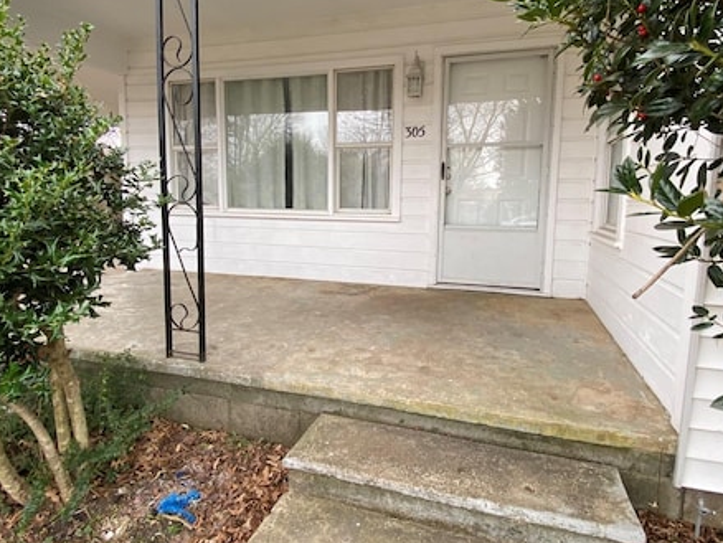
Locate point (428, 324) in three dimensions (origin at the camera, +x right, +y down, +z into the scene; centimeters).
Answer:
(44, 34, 284)

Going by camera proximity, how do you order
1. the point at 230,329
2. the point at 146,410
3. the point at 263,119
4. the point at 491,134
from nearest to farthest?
the point at 146,410, the point at 230,329, the point at 491,134, the point at 263,119

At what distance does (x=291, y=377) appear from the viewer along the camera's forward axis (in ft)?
6.76

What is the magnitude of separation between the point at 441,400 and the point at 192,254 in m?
3.82

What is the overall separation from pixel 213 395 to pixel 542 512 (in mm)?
1545

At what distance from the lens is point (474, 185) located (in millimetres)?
3625

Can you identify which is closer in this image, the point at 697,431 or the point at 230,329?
the point at 697,431

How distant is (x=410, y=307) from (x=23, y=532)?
2346mm

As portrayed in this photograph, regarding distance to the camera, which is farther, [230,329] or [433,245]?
[433,245]

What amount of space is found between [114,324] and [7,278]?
1.51 m

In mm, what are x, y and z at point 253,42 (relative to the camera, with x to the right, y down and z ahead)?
(-1038, -2218, 4018)

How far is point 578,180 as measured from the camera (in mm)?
3290

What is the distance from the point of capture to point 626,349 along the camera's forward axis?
7.50 ft

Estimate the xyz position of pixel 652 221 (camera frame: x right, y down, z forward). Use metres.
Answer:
(1.37, -0.24, 1.98)

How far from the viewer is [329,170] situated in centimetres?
399

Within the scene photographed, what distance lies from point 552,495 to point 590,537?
0.14 meters

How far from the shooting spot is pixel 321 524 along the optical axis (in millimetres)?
1545

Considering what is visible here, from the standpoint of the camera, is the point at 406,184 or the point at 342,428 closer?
the point at 342,428

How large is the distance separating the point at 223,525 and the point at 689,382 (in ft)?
5.91

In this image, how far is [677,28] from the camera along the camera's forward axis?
0.85m

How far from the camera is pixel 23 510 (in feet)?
5.72

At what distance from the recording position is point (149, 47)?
4.38 meters

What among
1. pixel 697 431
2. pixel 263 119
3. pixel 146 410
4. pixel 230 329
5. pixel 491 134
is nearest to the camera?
pixel 697 431
